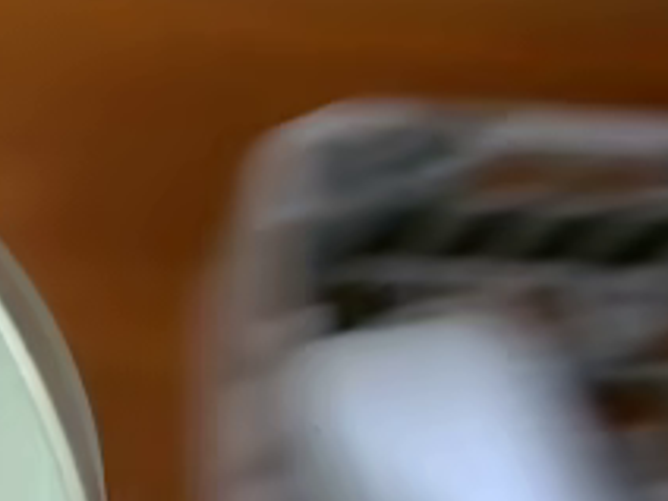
Input: Compared with the surface at <4, 80>, is the surface at <266, 231> closer to the camera? Return a boolean.
Output: True
Input: Hey, which is nearer the camera, the surface at <162, 430> or the surface at <568, 67>?
Output: The surface at <162, 430> is nearer the lens.
Input: Which one is more distant from the lens: the surface at <137, 146> or the surface at <348, 401>?
Output: The surface at <137, 146> lies farther out.
Input: Between the surface at <348, 401> and the surface at <568, 67>, what's the distance (centimeters)? A rough figure will do.
Output: approx 23 centimeters
Input: distance between the surface at <137, 146> and the surface at <266, 231> (centimeters)? A rough figure will do.
Output: About 10 centimeters, straight-line.
